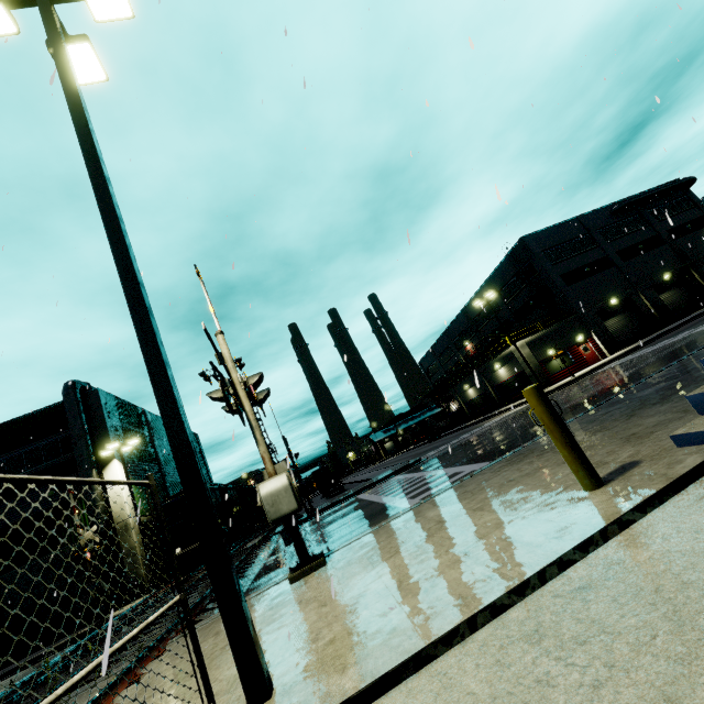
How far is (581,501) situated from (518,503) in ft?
3.26

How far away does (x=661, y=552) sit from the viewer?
2.35 meters

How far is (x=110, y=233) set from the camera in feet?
13.4

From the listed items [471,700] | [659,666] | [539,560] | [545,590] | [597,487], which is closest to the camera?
[659,666]

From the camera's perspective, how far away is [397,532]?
601 cm

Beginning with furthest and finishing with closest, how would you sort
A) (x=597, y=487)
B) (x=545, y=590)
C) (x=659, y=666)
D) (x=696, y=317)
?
(x=696, y=317), (x=597, y=487), (x=545, y=590), (x=659, y=666)

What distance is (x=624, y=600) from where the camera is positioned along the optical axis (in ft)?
6.87

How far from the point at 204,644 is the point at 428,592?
4.04m

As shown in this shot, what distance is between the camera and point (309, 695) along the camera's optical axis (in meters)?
2.52

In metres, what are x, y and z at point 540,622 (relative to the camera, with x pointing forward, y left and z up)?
(2.26, -1.21, -1.74)

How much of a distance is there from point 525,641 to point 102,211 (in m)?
5.66

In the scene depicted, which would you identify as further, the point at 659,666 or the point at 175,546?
the point at 175,546

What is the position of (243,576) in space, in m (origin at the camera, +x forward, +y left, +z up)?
(10.90, 3.35, -6.96)

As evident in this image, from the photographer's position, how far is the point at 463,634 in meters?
2.47

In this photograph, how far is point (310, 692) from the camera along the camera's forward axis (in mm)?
2555

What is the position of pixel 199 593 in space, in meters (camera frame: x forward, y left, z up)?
(11.84, 5.13, -8.12)

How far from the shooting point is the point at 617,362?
81.3 ft

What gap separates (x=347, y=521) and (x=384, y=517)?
3374mm

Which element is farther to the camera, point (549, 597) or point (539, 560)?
point (539, 560)

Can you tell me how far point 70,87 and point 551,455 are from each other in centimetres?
915

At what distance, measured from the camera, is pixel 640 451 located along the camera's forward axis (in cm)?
410

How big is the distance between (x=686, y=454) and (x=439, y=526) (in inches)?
120

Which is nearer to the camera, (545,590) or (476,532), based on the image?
(545,590)
